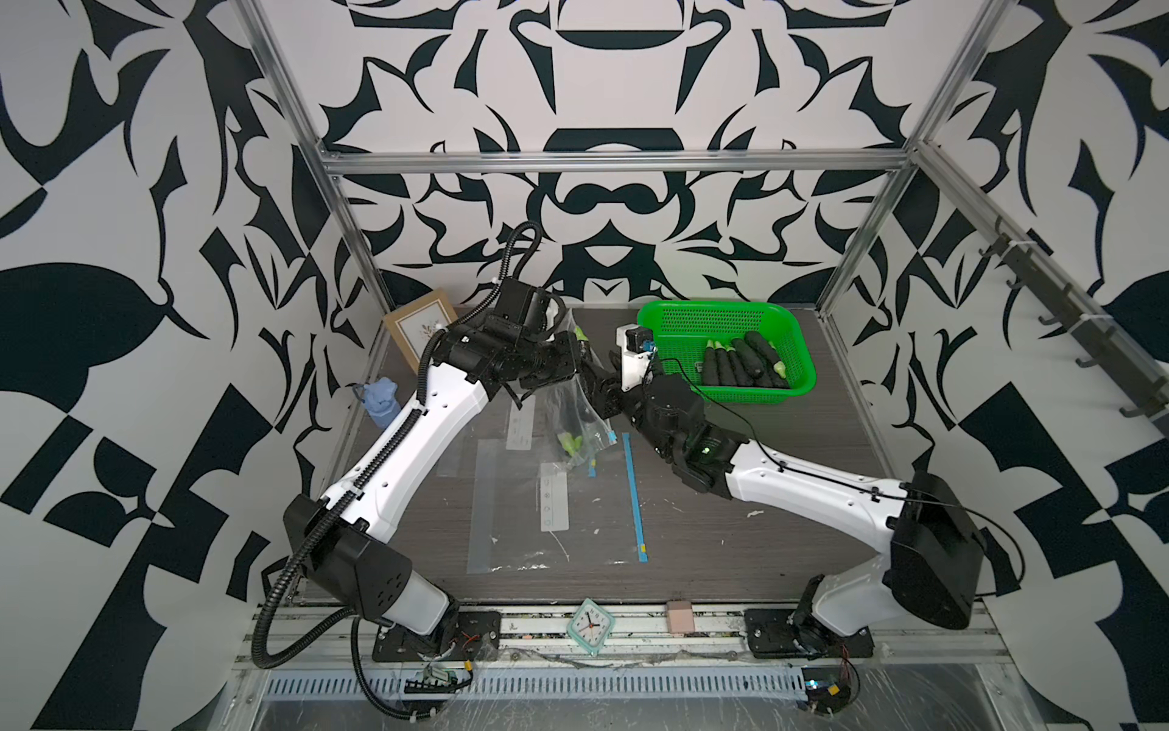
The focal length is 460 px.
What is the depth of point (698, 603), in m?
0.793
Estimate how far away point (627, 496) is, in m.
0.906
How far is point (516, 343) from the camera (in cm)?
56.0
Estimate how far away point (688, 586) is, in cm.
81.2
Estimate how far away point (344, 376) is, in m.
1.041
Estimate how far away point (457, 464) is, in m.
0.952
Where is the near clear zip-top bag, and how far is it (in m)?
(534, 504), 0.897 m
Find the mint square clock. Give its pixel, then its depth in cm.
(590, 626), 74.7 cm
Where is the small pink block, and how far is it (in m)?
(680, 619), 0.760 m
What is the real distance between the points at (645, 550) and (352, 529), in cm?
57.2
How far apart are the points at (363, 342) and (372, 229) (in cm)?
27.8
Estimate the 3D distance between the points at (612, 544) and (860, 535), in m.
0.477
